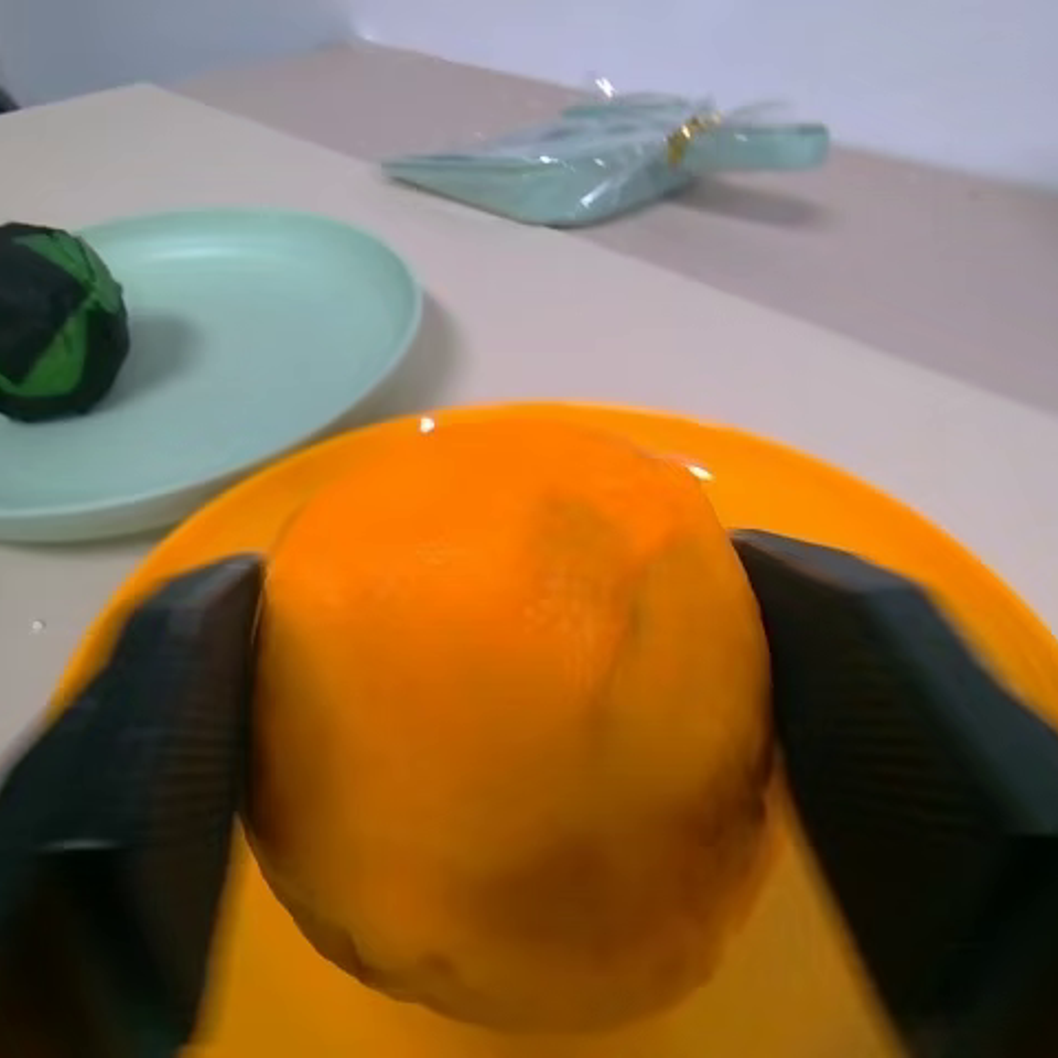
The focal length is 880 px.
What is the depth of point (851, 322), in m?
0.307
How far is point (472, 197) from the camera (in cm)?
41.1
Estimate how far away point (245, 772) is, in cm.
8.1
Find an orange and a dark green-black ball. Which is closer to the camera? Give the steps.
Orange: pixel (508, 816), depth ≈ 7.3 cm
Dark green-black ball: pixel (27, 314), depth ≈ 26.2 cm
Compare the depths: 7.3 < 26.2
Closer to the camera: orange
